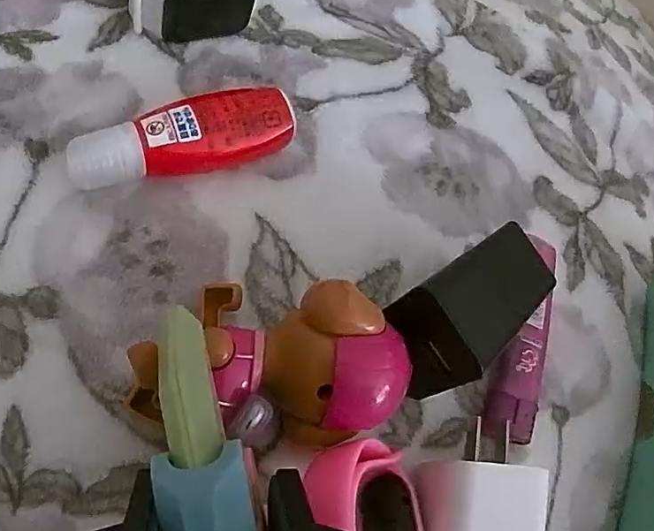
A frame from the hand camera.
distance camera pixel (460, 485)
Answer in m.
Somewhere near 0.146 metres.
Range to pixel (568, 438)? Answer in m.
0.193 metres or so.
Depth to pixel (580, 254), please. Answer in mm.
I'd say 229 millimetres.
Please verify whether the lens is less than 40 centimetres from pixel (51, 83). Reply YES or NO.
YES
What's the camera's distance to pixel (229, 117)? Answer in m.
I'd say 0.173 metres.
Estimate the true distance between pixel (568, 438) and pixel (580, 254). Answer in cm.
Around 8.2 centimetres, point to point.
